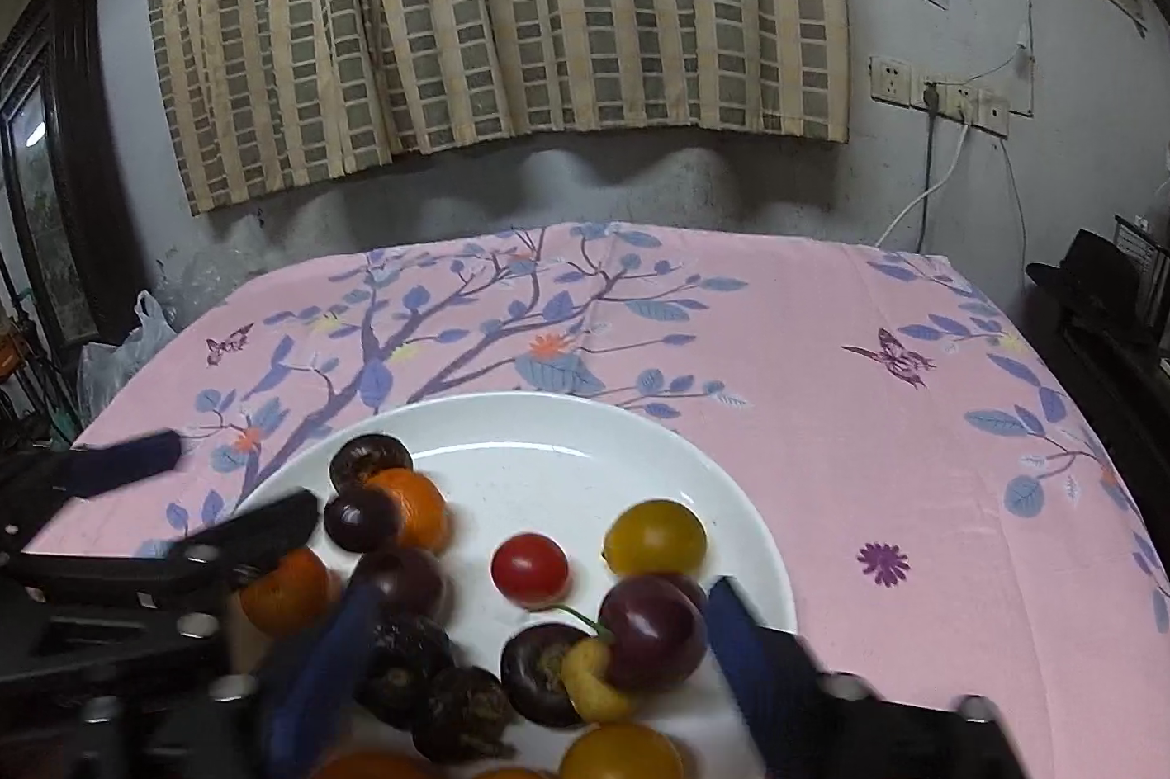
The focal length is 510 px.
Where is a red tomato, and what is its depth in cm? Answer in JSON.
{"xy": [528, 570], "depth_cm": 19.2}
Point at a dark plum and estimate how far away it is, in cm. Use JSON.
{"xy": [655, 636], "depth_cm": 15.1}
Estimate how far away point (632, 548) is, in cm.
18.8
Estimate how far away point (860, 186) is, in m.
0.725
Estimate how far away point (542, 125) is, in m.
0.779
